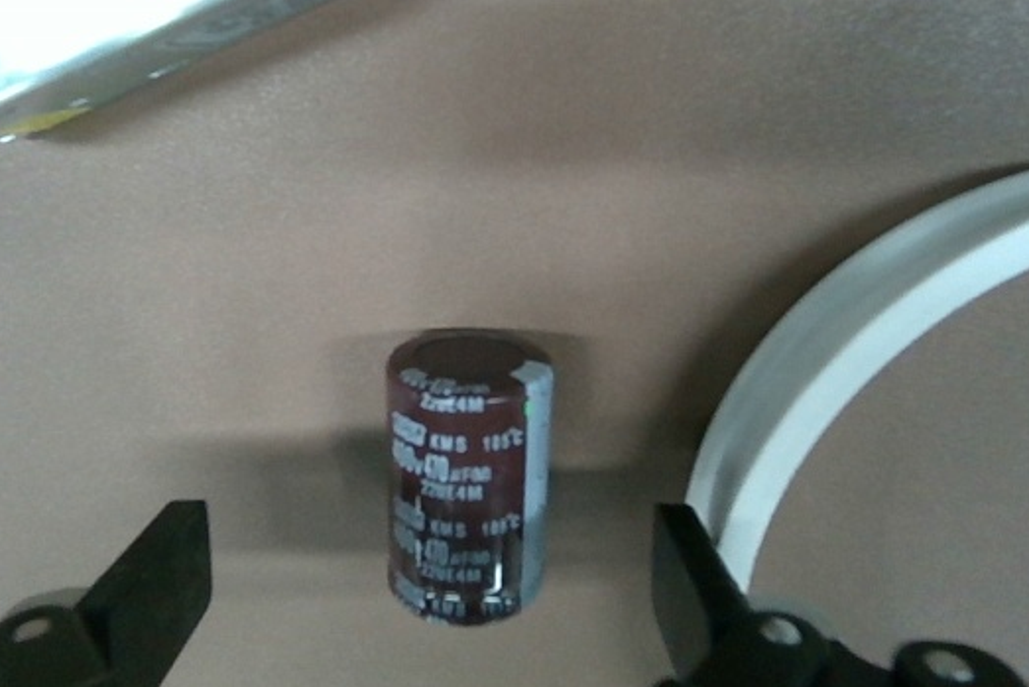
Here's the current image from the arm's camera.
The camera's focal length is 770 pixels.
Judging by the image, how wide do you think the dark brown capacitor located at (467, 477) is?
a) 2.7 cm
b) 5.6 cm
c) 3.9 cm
a

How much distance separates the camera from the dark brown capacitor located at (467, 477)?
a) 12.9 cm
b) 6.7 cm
a

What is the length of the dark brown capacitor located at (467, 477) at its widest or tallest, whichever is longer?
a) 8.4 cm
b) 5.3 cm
b

